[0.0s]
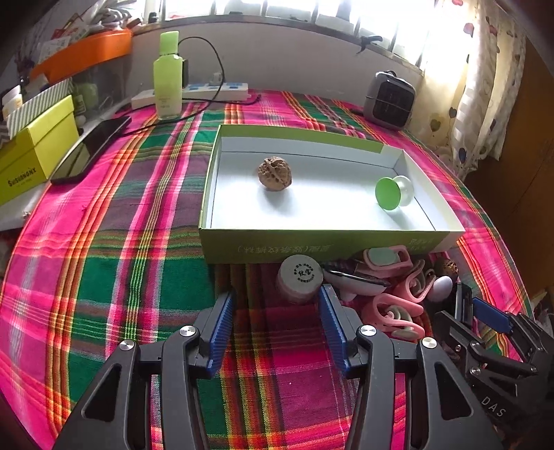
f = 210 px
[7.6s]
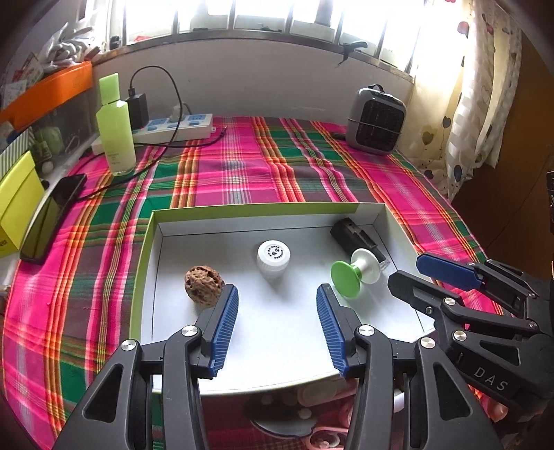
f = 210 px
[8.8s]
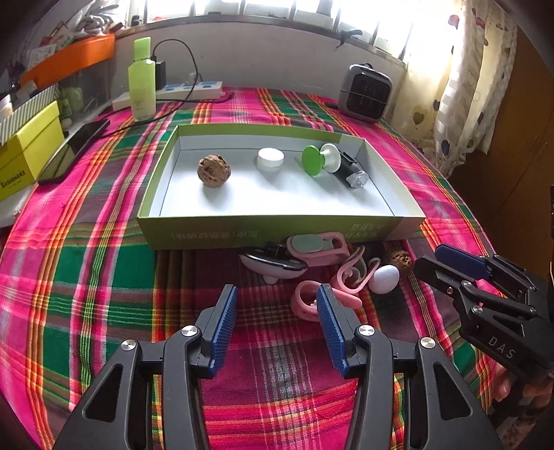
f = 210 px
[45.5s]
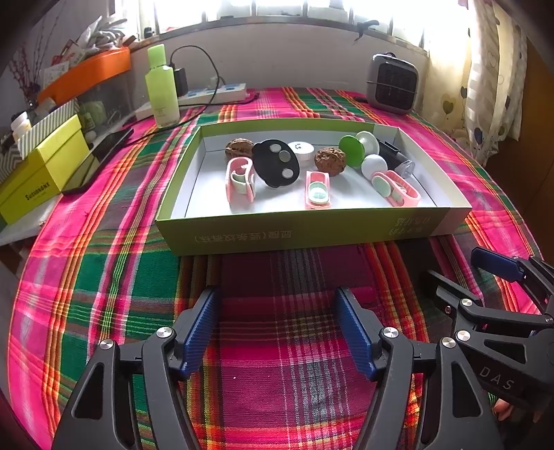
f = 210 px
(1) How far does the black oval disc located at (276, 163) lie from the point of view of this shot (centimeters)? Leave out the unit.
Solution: 17.0
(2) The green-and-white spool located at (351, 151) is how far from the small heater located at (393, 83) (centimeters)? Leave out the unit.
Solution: 31.3
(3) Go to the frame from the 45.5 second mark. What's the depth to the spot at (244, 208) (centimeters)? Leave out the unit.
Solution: 16.4
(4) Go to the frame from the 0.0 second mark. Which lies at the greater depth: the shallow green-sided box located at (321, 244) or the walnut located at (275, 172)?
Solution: walnut
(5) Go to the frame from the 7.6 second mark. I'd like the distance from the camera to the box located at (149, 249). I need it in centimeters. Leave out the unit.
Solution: 15.2
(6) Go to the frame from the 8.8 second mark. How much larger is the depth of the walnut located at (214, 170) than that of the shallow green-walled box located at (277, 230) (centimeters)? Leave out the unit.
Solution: 3.1
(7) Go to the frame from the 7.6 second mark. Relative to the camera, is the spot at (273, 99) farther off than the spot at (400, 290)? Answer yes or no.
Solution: yes
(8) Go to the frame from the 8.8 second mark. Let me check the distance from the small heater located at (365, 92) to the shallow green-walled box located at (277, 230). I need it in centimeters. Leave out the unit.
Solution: 42.8
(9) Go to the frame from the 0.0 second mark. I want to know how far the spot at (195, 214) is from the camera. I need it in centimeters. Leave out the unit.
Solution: 15.9
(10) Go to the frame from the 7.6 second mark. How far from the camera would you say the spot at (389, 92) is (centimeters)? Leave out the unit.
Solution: 49.1
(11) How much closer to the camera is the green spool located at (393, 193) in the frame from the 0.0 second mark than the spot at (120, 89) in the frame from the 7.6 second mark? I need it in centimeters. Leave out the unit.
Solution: 14.8
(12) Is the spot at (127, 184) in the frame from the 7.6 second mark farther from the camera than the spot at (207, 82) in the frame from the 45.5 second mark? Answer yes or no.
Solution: no
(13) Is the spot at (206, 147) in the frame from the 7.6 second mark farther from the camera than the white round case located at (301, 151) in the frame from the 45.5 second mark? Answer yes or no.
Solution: yes
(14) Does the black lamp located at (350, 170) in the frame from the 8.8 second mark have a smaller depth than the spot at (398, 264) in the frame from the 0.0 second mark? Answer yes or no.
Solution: no
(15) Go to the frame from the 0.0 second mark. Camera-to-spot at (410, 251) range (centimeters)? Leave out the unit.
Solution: 16.1
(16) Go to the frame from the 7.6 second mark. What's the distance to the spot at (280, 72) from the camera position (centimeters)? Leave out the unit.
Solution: 42.4
